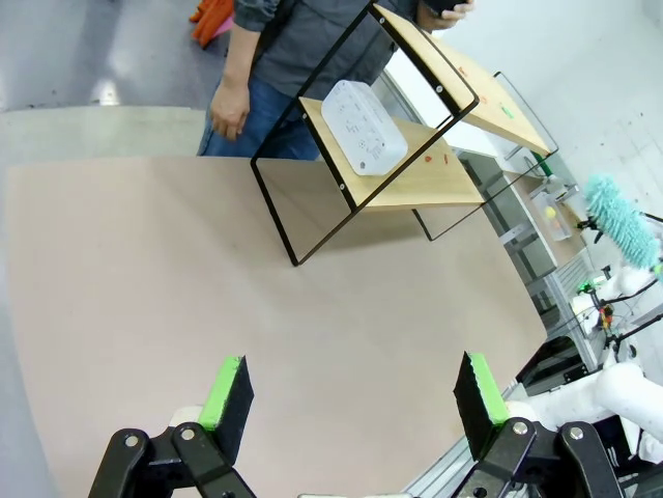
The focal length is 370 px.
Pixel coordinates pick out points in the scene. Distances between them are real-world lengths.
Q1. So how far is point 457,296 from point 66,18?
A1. Approximately 2.77 m

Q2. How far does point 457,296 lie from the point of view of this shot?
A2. Approximately 0.84 m

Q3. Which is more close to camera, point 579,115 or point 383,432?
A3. Point 383,432

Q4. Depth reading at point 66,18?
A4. Approximately 1.55 m

